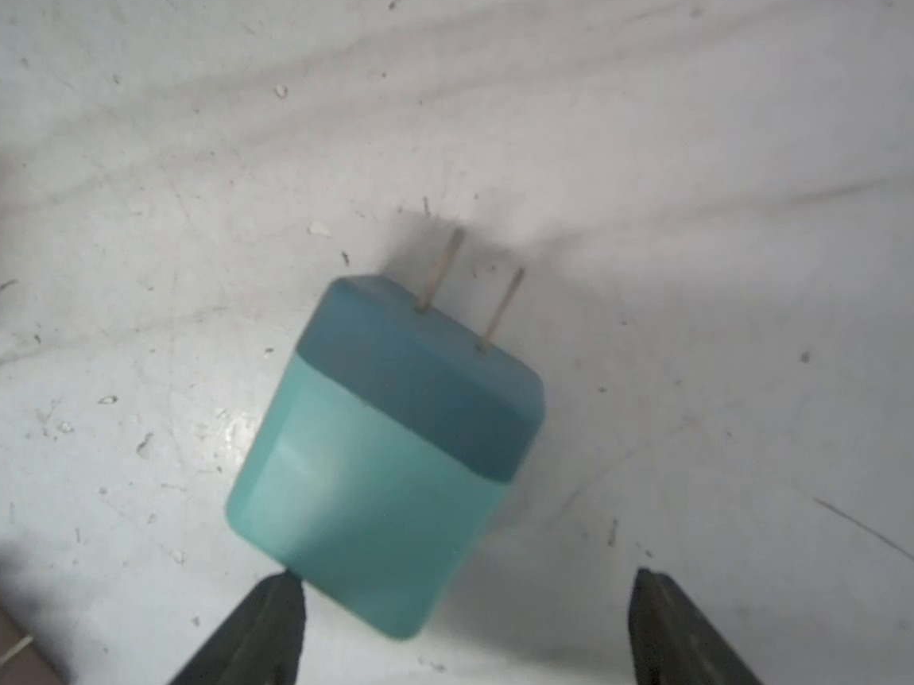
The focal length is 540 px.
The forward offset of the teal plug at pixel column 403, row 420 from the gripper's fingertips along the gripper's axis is 0.2 inches.
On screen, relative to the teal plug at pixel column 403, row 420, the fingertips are lower.
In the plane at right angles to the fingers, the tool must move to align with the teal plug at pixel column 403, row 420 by 0.4 inches left and 1.3 inches up.
